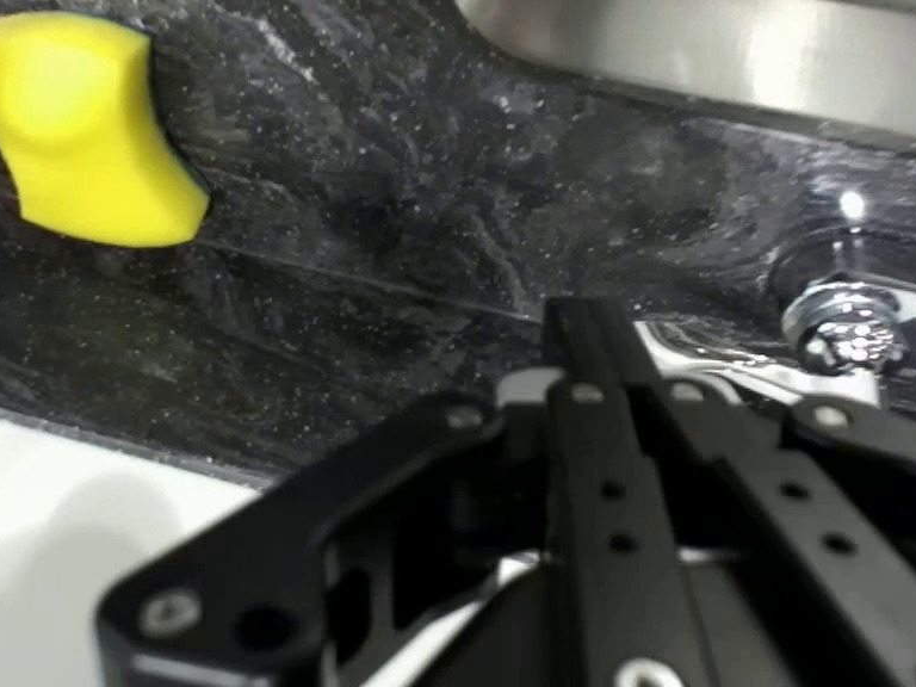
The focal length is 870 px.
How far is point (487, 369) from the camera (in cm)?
35.8
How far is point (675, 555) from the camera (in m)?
0.087
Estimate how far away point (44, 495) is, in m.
0.325
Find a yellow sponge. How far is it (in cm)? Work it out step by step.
Pixel: (81, 132)
Endpoints: (20, 12), (152, 247)
Span in pixels = √((152 − 20)² + (247 − 12)²) = 270 px
True span ≈ 10.0 cm
Distance = focal length × true span / span in pixels = 870 × 10.0 / 270 = 32.2 cm
